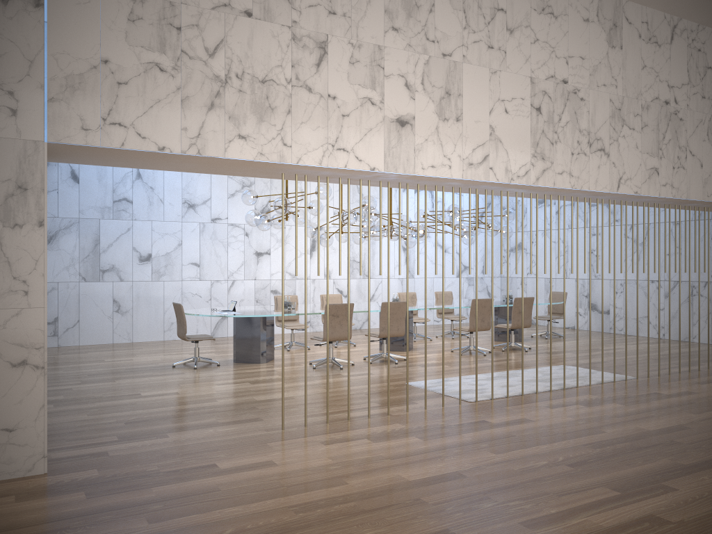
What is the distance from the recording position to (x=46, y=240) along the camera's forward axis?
4.64 m

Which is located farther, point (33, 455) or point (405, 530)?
point (33, 455)

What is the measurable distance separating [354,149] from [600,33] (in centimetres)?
396

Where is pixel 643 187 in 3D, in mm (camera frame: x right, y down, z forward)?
(3794, -1051, 8137)

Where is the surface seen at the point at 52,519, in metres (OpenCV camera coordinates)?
(-1.87, 1.56, 3.80)

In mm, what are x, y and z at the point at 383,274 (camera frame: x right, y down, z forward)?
(694, 202, 15585)

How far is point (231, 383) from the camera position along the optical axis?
8.21m

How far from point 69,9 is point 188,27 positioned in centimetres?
91

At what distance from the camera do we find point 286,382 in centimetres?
826

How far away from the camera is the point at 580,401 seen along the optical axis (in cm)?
712

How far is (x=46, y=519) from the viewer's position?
3808mm

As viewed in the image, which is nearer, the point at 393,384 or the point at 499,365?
the point at 393,384

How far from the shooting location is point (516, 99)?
701 centimetres

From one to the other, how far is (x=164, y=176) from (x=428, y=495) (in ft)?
34.0

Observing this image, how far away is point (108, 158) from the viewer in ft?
17.7

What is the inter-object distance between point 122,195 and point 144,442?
815cm

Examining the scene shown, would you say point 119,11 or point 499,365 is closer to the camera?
point 119,11

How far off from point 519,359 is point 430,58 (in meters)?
5.78

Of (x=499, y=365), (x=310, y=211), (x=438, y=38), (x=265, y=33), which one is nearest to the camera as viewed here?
(x=265, y=33)

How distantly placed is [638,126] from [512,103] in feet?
7.30

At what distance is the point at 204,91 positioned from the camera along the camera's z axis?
5.24 meters

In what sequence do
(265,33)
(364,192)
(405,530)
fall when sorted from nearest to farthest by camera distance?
(405,530) < (265,33) < (364,192)

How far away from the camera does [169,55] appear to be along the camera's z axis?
16.7 ft
